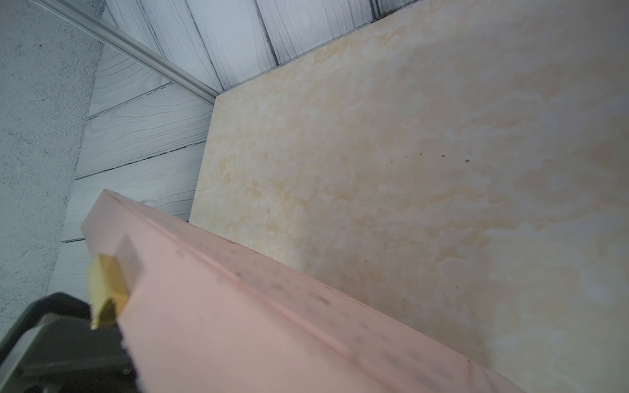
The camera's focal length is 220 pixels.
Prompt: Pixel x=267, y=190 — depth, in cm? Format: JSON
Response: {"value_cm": 41.3}

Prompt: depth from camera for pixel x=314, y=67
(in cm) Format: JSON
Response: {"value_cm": 38.6}

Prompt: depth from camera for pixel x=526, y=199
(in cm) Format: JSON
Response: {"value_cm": 18.9}

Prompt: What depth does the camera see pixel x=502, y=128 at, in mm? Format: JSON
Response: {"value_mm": 208}

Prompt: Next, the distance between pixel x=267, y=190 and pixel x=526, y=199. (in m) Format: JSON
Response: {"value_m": 0.350}

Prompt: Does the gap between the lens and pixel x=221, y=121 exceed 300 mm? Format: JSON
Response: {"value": true}

